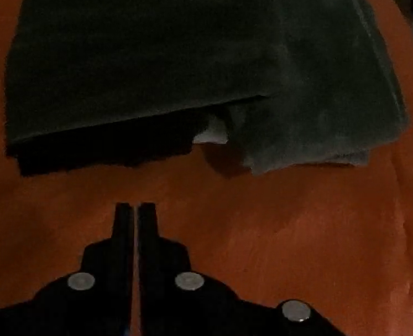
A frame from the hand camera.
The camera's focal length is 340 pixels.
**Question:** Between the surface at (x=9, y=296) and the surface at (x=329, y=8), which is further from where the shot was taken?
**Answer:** the surface at (x=329, y=8)

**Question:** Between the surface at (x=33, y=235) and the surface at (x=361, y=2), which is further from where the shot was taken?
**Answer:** the surface at (x=361, y=2)

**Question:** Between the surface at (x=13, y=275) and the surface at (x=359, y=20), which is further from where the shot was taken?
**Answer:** the surface at (x=359, y=20)

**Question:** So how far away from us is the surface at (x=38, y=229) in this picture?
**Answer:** about 40.1 cm

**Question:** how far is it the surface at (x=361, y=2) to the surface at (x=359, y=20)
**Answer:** about 5.2 cm

